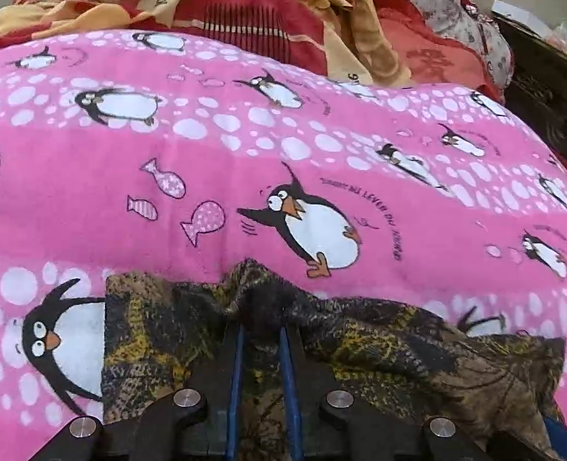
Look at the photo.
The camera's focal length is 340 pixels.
Q1. Locate a pink penguin-print blanket and estimate the distance from the camera (cm). It may not be in the frame, in which case answer "not visible".
A1. 209,162, 14.8 centimeters

Q2. The point at 473,331 — depth? Give it in cm. Leave out the unit.
A2. 14.5

Q3. Check which of the point at 41,337 and the small brown-and-yellow patterned garment at pixel 455,369 is farther from the camera. It may not be in the frame, in which case answer "not visible".
A3. small brown-and-yellow patterned garment at pixel 455,369

Q4. How far away does the point at 233,425 sit from the point where this was shot? Give it in cm. Leave out the unit.
A4. 6.7

